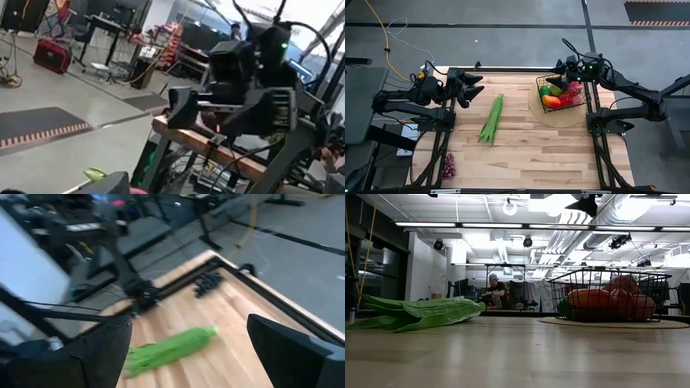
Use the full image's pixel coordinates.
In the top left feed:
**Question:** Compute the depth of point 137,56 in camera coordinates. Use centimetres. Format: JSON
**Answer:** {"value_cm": 584.1}

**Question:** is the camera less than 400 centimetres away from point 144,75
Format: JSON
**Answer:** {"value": false}

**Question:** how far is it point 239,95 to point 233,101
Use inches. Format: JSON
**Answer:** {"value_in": 0.6}

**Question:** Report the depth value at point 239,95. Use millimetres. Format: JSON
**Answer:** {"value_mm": 466}

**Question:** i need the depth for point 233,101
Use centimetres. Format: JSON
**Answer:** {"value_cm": 47.5}

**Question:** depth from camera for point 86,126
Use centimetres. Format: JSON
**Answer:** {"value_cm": 364.4}

